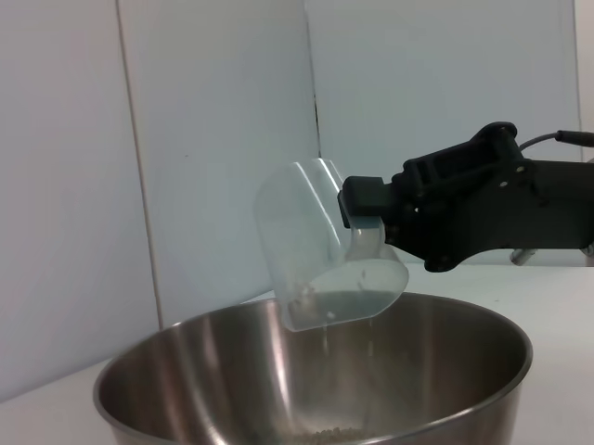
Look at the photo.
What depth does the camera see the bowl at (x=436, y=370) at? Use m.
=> 0.352
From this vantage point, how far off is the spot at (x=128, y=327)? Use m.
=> 0.637
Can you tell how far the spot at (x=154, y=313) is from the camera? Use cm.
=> 66.7
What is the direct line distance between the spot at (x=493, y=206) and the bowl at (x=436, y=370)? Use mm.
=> 107
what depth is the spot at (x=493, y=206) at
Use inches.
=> 13.0
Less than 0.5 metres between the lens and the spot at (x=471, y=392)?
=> yes
